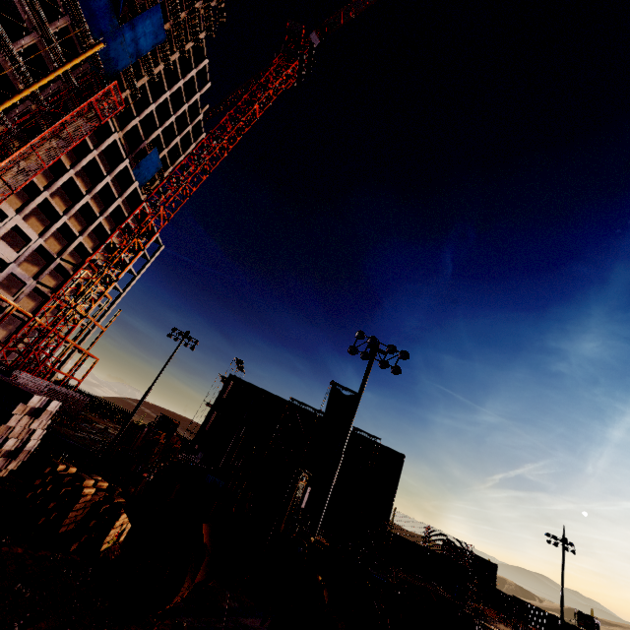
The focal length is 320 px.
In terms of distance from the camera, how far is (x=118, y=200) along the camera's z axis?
46.2 meters

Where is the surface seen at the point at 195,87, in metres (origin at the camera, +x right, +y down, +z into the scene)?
(-21.99, -41.89, 57.91)

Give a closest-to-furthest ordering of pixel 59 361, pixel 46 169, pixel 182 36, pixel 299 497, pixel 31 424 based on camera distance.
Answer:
pixel 299 497
pixel 31 424
pixel 59 361
pixel 46 169
pixel 182 36

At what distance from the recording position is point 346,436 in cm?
1412

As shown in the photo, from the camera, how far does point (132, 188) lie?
4775 centimetres

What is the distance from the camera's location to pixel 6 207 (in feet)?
107

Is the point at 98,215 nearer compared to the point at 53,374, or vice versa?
the point at 98,215

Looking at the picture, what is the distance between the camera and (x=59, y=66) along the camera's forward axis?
1157 inches

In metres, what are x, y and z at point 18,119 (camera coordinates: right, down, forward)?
(-30.97, -20.39, 32.88)

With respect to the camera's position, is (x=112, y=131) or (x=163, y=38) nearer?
(x=112, y=131)

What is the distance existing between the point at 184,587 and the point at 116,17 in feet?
179

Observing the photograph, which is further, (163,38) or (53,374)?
(53,374)

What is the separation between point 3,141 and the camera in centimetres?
2867

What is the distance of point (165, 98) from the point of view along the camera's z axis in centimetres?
5281

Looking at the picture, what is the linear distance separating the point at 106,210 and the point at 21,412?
43271 mm

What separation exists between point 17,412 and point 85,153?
40.3 meters

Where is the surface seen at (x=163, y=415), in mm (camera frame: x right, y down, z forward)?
(-16489, 11011, 34375)

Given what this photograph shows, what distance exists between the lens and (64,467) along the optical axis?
36.8 feet

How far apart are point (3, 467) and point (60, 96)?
39.5m

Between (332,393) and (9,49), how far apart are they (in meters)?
43.9

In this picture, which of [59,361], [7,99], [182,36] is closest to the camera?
[7,99]

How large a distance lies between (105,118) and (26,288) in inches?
884

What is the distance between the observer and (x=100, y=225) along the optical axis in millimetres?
46500
